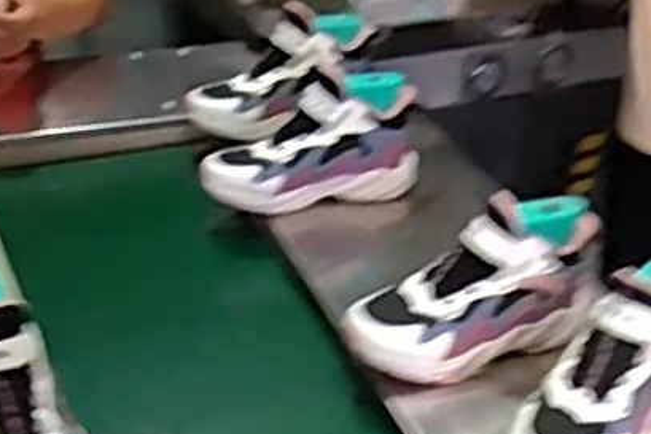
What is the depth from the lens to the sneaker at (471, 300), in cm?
94.5
